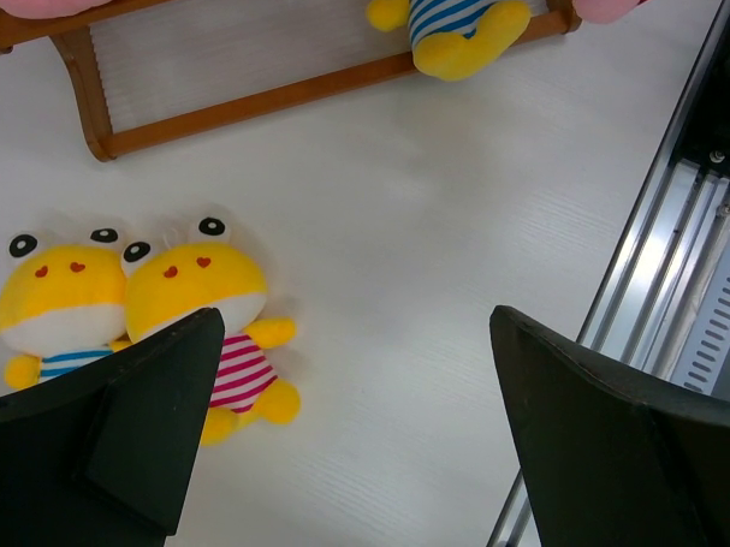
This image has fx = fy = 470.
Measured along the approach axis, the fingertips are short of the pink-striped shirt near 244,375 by 3.8 in.
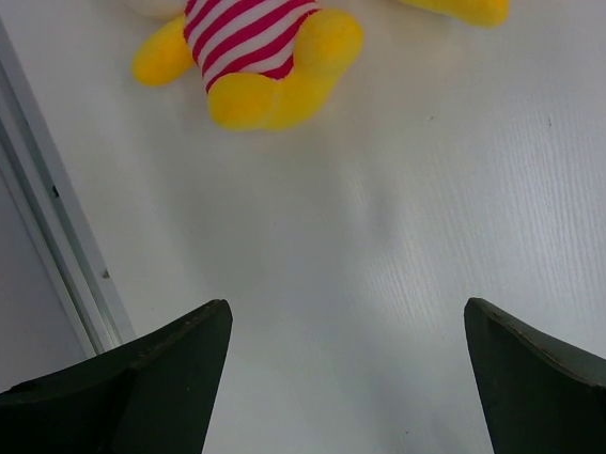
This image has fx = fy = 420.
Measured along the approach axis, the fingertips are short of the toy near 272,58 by 5.9 in.
